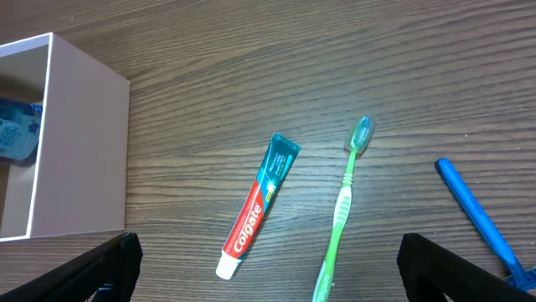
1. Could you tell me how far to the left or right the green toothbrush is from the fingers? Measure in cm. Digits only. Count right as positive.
8.6
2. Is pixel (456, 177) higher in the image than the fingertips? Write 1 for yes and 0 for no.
1
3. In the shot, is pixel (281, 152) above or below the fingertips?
above
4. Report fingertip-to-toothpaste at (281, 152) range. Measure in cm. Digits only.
17.7
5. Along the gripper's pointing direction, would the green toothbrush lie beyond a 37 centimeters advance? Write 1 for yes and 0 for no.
0
